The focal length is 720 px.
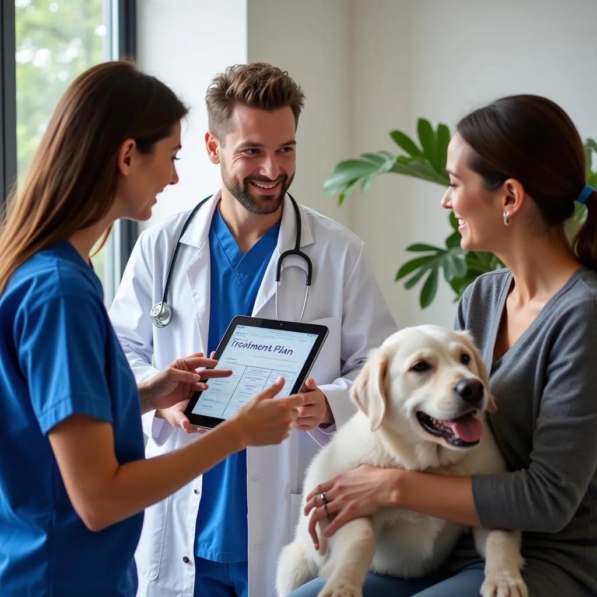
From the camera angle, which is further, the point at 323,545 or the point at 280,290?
the point at 280,290

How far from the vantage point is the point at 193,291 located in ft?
6.41

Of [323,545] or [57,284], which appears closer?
[57,284]

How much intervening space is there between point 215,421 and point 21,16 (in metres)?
1.74

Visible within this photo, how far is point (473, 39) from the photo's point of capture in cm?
321

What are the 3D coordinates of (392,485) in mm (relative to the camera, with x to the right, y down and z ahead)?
(174, 348, 1350)

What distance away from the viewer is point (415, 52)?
335 cm

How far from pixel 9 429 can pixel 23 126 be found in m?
1.72

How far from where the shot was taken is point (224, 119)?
2.03 metres

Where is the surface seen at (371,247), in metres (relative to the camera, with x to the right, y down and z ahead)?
(0.36, -0.25, 3.56)

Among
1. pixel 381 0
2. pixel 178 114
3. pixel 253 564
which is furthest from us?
pixel 381 0

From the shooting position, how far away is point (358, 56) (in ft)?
11.4

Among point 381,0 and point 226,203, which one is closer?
point 226,203

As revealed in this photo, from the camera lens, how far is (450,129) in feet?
10.7

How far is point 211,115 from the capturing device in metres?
2.11

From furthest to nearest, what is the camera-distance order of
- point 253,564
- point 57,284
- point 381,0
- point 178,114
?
point 381,0 > point 253,564 > point 178,114 > point 57,284

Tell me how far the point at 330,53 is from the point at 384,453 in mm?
2391

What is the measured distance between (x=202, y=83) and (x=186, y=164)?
12.7 inches

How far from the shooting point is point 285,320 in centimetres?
184

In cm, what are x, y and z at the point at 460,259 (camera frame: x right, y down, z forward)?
(58, -14, 262)

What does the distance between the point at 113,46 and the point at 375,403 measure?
2.18 m

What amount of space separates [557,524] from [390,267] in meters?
2.31

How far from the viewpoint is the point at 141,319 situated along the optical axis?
2.01 meters
